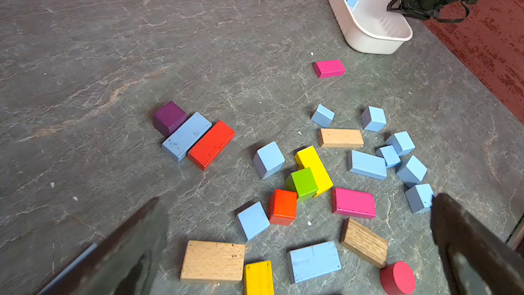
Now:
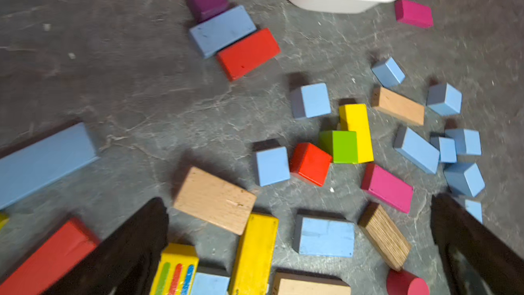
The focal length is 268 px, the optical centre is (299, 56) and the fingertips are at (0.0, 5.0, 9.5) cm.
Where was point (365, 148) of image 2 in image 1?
[323, 177]
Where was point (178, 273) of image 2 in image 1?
out of view
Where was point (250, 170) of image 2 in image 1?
[237, 233]
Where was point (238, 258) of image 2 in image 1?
out of view
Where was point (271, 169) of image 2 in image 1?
[253, 223]
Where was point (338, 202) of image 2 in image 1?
[317, 231]
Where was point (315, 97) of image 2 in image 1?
[269, 154]
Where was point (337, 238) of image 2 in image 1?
[324, 257]
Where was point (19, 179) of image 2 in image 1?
out of view
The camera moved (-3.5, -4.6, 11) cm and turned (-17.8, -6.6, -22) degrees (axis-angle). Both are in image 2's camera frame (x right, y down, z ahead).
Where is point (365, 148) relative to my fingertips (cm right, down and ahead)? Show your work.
In image 1: (323, 177)
Lens distortion: small
With the camera's turn undone = (323, 177) rotated by (17.8, 6.6, 22) degrees = (322, 95)
Parallax in y = 95 − 148 = -53 px
Pixels from centre = 95 − 56 = 39 px
Depth = (focal length × move down − pixels from centre × move ahead) / parallax = (268 × (-4.6) − 39 × 11) / (-53) = (-1232.8 − 429) / (-53) = -1661.8 / (-53) = 31.4 cm
Right of the camera ≈ 7.8 cm
Down from the camera ≈ 10.1 cm
Offset = (right, down, depth) − fingertips = (7.8, 10.1, 31.4) − (0.0, 5.0, 9.5) = (7.8, 5.1, 21.9) cm
Between the fingers? no
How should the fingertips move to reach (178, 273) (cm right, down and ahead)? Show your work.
In image 1: out of view, so can't triangulate
Depth by eye ≈ 19.3 cm
Right of the camera ≈ -8.7 cm
Down from the camera ≈ 14.6 cm
Offset = (right, down, depth) − fingertips = (-8.7, 14.6, 19.3) − (0.0, 5.0, 9.5) = (-8.7, 9.6, 9.8) cm
Between the fingers? no
